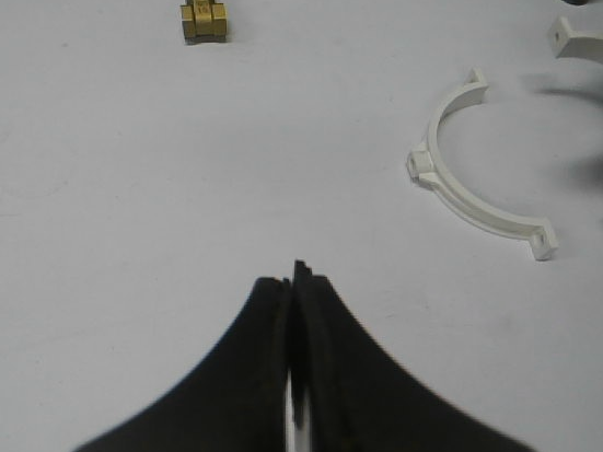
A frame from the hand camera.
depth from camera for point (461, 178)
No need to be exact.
0.38 m

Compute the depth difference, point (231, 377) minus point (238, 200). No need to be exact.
-0.27 m

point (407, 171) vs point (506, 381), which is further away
point (407, 171)

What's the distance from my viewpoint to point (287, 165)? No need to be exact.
0.37 m

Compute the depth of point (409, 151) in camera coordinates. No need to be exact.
0.38 m

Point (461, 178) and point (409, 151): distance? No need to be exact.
0.04 m

